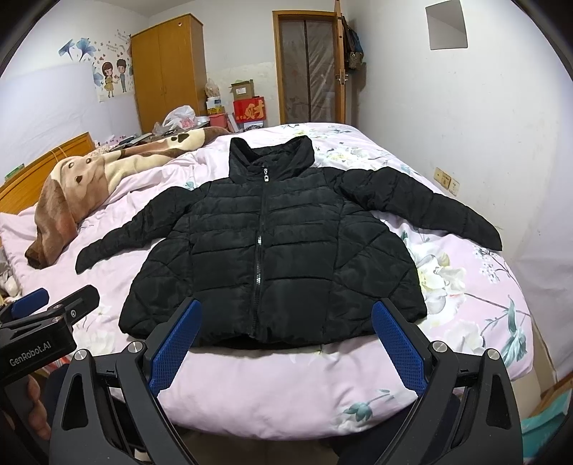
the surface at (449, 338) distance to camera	20.7 cm
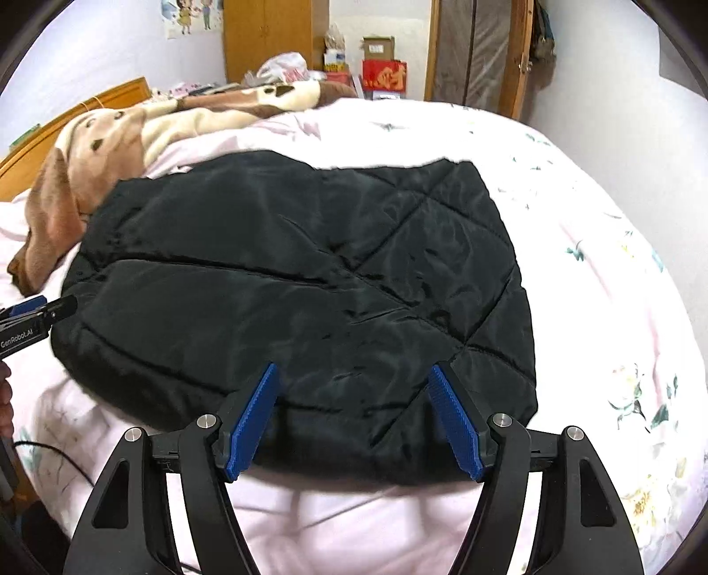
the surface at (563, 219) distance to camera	32.3 cm
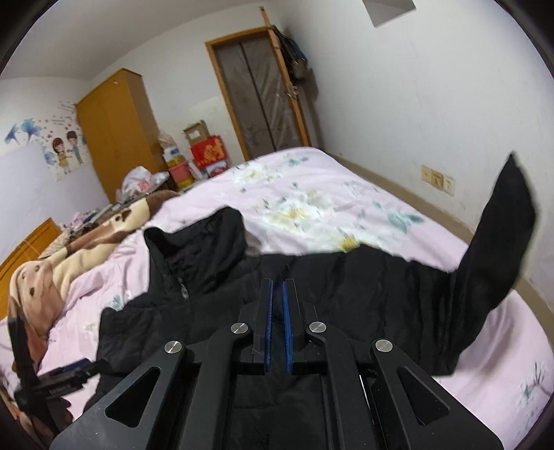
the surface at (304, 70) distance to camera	162.6 cm
